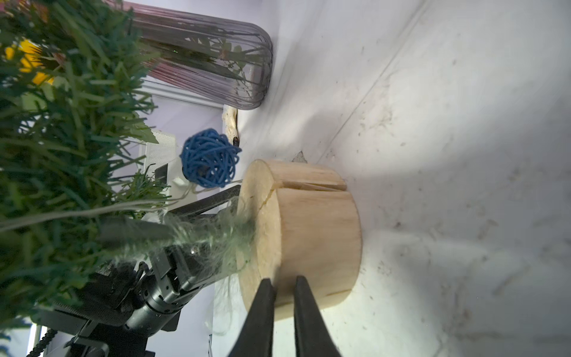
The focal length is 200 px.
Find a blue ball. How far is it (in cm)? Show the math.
Position in the image: (209, 156)
Opposite edges: (183, 149), (235, 167)
Size in pixels = sqrt((235 - 183)**2 + (167 - 149)**2) = 55 px
Real size ~ 4.0 cm
Distance = focal length * real size / size in pixels = 200 * 4.0 / 55 = 14.5 cm
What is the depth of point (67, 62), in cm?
9.0
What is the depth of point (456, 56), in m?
0.076
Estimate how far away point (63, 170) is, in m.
0.089
